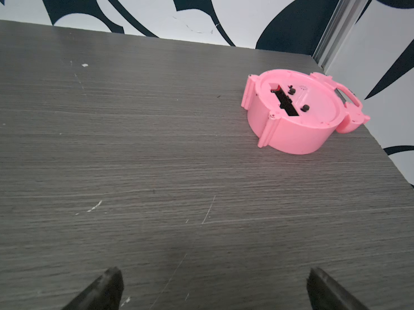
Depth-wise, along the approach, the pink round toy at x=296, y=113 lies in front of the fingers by 0.148 meters.
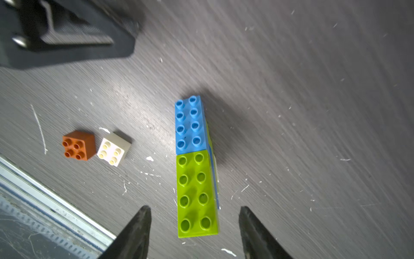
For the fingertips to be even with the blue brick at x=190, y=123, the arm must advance 0.073 meters.
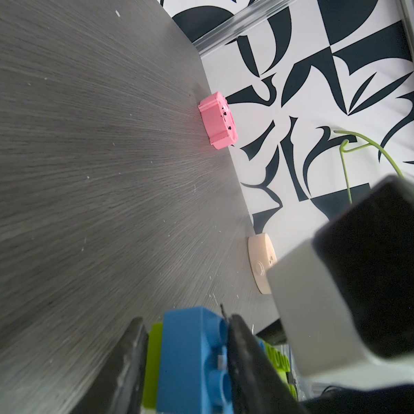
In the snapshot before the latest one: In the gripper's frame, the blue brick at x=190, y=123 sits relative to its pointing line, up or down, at 0.027 meters up.
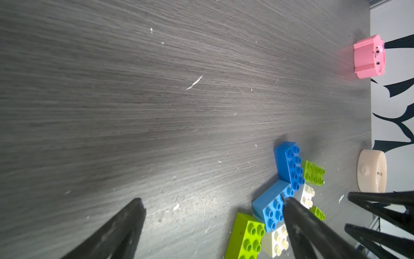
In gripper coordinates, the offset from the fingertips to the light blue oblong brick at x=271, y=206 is 0.075 meters right, 0.079 meters down and 0.056 meters forward.
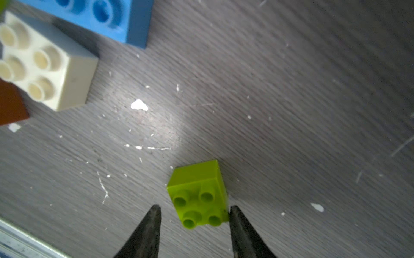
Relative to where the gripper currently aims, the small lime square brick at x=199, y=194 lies 0.006 meters left and 0.022 meters up.
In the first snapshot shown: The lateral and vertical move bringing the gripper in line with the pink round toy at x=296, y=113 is 0.072 meters right and 0.047 meters up.
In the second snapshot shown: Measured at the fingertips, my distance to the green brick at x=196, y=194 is 0.025 meters.
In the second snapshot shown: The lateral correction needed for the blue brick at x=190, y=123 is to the left.
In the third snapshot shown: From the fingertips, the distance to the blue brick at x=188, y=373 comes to 0.023 meters.
